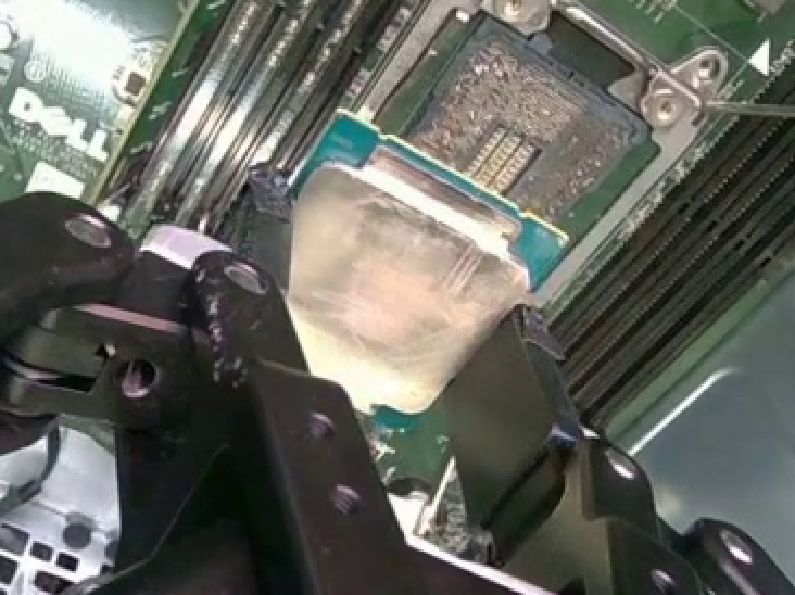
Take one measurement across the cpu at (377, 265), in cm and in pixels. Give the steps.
Real span ≈ 4.1 cm
Endpoints: (294, 211), (486, 336)
Apparent span = √((486 - 294)² + (336 - 211)²) = 229 px
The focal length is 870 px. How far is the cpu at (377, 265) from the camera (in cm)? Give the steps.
Depth = focal length × real span / apparent span = 870 × 4.1 / 229 = 15.6 cm
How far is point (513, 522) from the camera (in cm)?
12.4
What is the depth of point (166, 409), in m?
0.107
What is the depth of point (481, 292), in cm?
14.7
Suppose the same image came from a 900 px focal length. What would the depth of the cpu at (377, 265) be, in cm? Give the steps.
Depth = focal length × real span / apparent span = 900 × 4.1 / 229 = 16.1 cm
